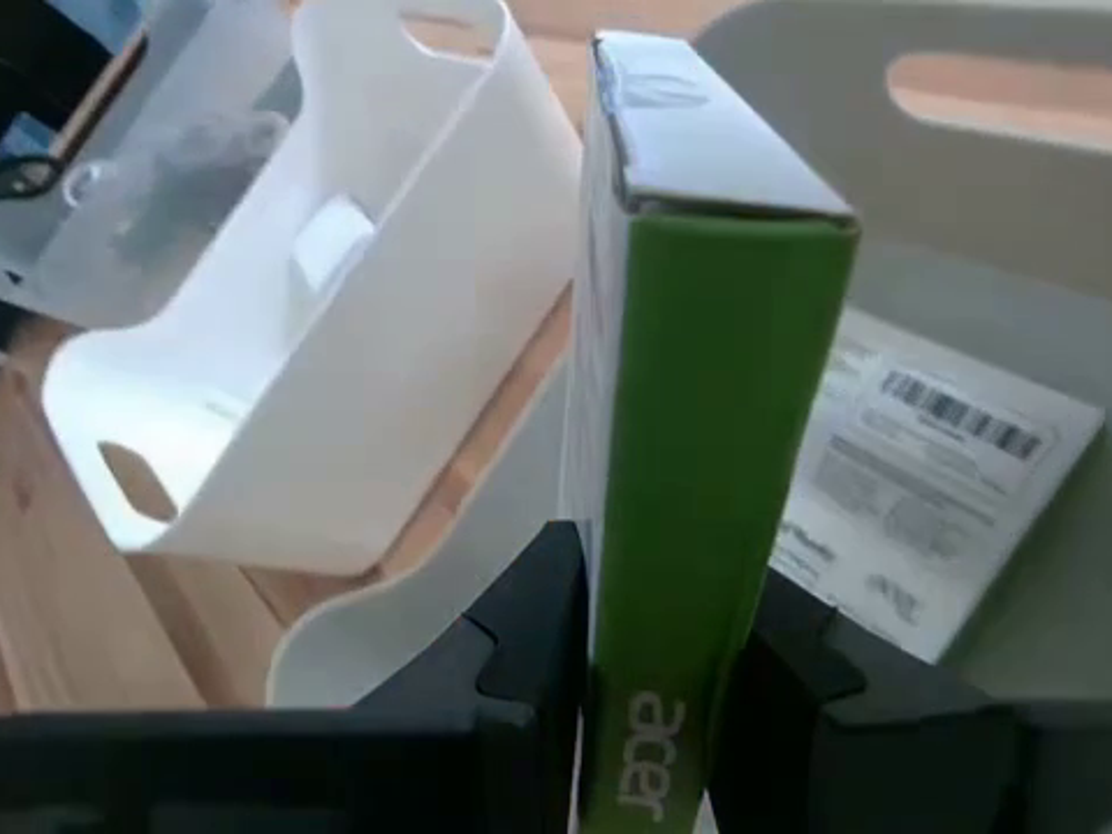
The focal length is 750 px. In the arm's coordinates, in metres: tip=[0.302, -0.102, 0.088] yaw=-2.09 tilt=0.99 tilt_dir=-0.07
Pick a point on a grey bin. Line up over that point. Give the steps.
Grey bin: at (1013, 258)
Going straight down, the gripper lands at: (826, 651)
Error right in the image ≈ 0.062 m
Error up in the image ≈ 0.083 m
Image right, in the arm's axes = (cos(yaw), sin(yaw)) = (cos(-2.09), sin(-2.09)) = (-0.496, -0.868)
Image up, in the arm's axes = (-sin(yaw), cos(yaw)) = (0.868, -0.496)
Move = error right × image right + error up × image up = 0.062 × (-0.496, -0.868) + 0.083 × (0.868, -0.496) = (0.041, -0.095) m
Goal = tip + move = (0.302, -0.102) + (0.041, -0.095) = (0.343, -0.197) m
Length of the move = √(0.041² + (-0.095)²) = 0.103 m
Already lined up (within 0.02 m)? 0.103 ≥ 0.02, so no
